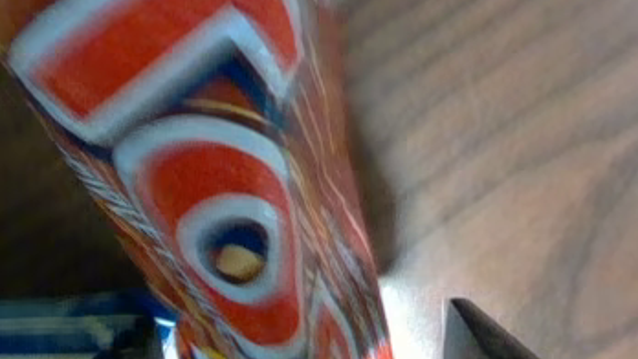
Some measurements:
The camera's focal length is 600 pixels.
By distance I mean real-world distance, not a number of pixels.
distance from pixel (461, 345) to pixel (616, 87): 2.4 in
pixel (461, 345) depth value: 3.2 in
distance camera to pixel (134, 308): 3.6 in
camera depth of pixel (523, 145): 4.3 in
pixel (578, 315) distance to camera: 5.1 in
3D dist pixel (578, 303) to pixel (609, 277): 0.3 in
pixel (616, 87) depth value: 4.4 in
